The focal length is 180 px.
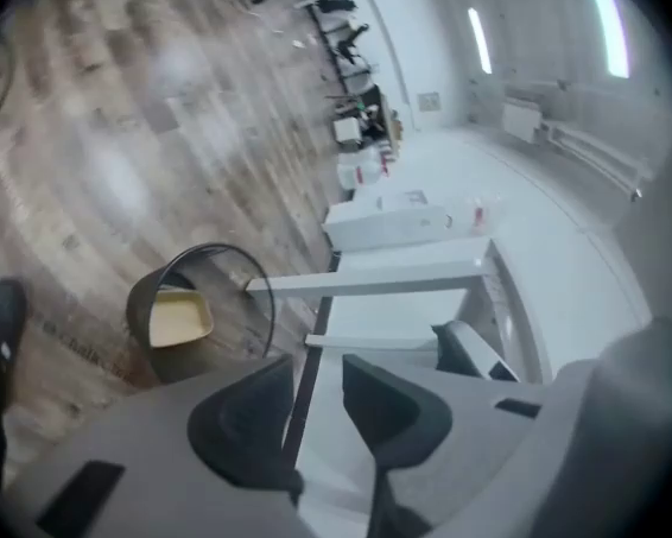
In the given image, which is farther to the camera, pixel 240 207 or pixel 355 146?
pixel 355 146

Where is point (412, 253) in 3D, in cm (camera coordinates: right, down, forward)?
(54.1, -10.9, 123.6)

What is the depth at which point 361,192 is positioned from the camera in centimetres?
214.3

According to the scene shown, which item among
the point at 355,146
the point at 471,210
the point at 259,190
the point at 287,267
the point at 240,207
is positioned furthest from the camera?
the point at 355,146

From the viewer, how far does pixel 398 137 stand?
93.31 inches

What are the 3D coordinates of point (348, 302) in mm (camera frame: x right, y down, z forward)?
(80, 210, 1131)

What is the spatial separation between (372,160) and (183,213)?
197.2cm

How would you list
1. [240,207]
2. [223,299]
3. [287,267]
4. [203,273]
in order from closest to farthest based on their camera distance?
[203,273], [223,299], [240,207], [287,267]

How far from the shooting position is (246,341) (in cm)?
55.2

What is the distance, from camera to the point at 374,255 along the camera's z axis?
1.333 meters

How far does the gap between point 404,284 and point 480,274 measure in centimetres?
17.5

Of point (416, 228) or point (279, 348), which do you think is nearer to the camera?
point (279, 348)

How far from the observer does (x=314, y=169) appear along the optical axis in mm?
1254

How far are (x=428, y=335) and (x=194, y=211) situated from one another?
108.3 centimetres

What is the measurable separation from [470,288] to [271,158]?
937 millimetres

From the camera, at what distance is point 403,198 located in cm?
121.4

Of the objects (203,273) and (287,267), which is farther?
(287,267)

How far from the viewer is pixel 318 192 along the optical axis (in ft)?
4.241

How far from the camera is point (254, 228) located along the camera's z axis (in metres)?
0.644

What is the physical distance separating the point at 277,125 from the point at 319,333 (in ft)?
4.007

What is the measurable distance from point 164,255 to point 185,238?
7.9 centimetres

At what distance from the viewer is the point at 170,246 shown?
13.21 inches

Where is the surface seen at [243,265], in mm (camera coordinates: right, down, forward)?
(-320, -13, 579)
